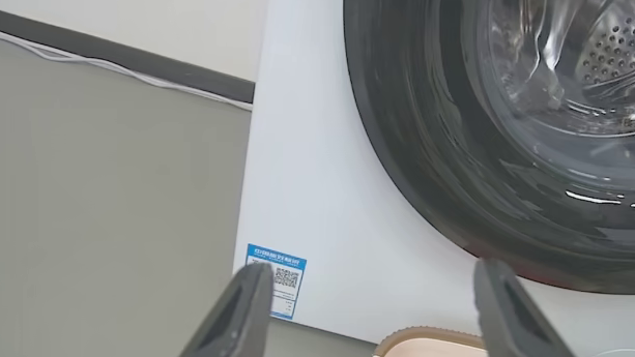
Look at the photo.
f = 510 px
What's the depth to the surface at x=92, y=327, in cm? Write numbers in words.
Sixty-five centimetres

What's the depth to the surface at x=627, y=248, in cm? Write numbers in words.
Forty-seven centimetres

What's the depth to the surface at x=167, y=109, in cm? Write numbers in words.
One hundred eleven centimetres

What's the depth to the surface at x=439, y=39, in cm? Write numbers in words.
Forty-four centimetres

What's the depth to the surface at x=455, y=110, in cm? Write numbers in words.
Forty-seven centimetres

